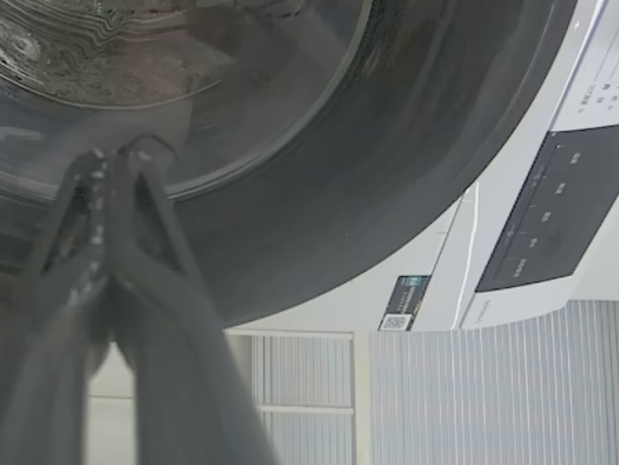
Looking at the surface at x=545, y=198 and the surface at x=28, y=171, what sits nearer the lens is the surface at x=28, y=171.
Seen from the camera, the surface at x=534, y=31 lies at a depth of 37.0 cm.
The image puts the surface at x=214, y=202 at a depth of 45.2 cm.
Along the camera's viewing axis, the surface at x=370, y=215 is 44.1 cm out.
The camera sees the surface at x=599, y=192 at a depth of 55.9 cm.
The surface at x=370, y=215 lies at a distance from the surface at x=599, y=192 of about 20.9 cm.
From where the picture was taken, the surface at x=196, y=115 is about 45.0 cm away.
